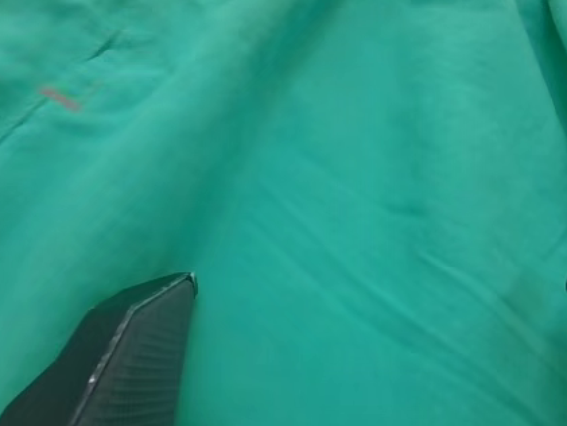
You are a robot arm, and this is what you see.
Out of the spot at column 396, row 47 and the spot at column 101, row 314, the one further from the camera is the spot at column 396, row 47.
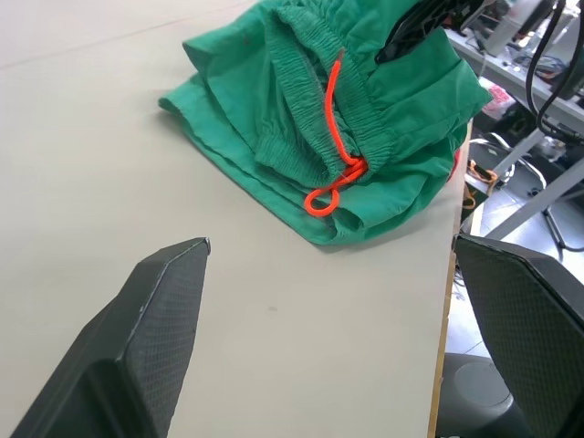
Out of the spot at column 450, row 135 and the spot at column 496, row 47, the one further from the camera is the spot at column 496, row 47.
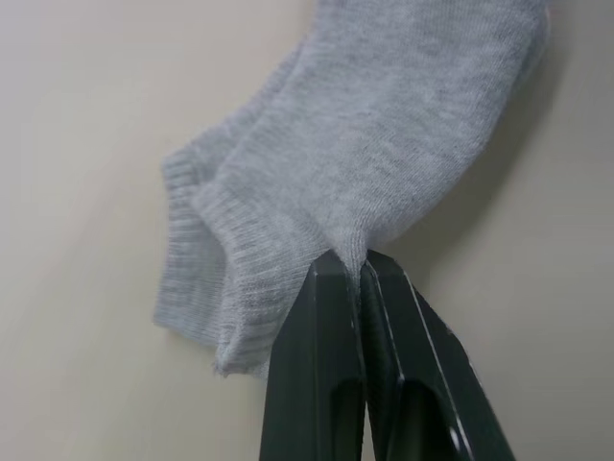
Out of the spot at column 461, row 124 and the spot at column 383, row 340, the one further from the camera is the spot at column 461, row 124.
